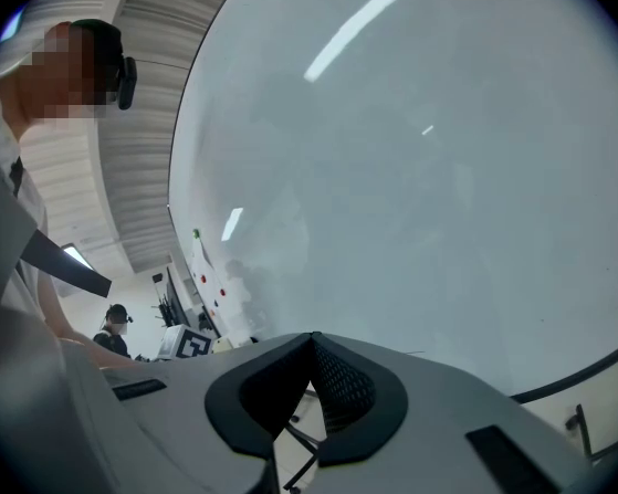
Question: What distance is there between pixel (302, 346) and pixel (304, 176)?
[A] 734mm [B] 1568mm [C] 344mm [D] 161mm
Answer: D

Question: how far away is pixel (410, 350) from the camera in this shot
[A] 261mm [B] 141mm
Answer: B

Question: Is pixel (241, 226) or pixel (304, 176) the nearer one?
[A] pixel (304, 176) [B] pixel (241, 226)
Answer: A

